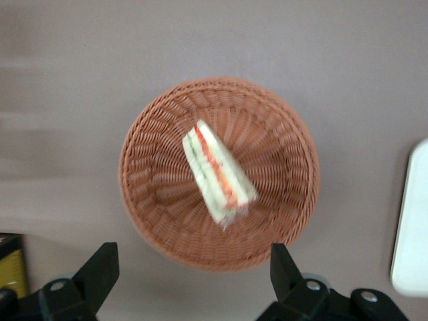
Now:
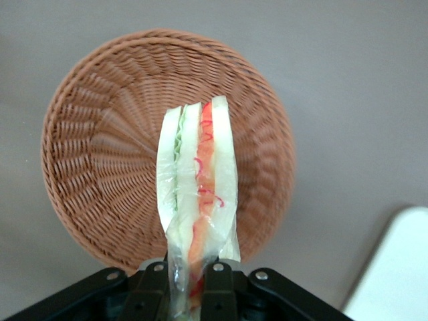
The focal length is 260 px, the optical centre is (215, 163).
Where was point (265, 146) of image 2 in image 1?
[287, 136]
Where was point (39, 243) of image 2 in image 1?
[140, 271]
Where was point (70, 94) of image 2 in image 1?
[130, 153]
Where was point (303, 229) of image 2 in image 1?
[341, 188]
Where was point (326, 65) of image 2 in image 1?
[312, 56]
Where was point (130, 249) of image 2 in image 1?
[212, 251]
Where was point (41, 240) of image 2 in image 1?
[140, 269]
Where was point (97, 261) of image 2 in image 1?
[189, 270]
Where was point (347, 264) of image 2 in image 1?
[387, 203]
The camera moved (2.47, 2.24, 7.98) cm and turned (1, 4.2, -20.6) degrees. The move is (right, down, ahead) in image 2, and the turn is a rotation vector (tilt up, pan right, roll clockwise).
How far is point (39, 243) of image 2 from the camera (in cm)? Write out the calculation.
In image 1: (140, 271)
Lens distortion: small
Corrected for the turn = (140, 271) rotated by (-1, -4.2, 20.6) degrees = (83, 241)
Shift in x = 83 - 39 = 44 px
Pixels from centre = 83 - 215 = -132 px
Depth = (focal length × move right - pixels from centre × move ahead) / shift = (260 × 2.47 - (-132) × 7.98) / 44 = (642.2 - (-1053.36)) / 44 = 1695.56 / 44 = 38.5 cm
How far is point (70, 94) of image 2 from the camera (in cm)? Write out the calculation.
In image 1: (130, 153)
Lens distortion: small
Corrected for the turn = (130, 153) rotated by (-1, -4.2, 20.6) degrees = (117, 124)
Shift in x = 117 - 70 = 47 px
Pixels from centre = 117 - 215 = -98 px
Depth = (focal length × move right - pixels from centre × move ahead) / shift = (260 × 2.47 - (-98) × 7.98) / 47 = (642.2 - (-782.04)) / 47 = 1424.24 / 47 = 30.3 cm
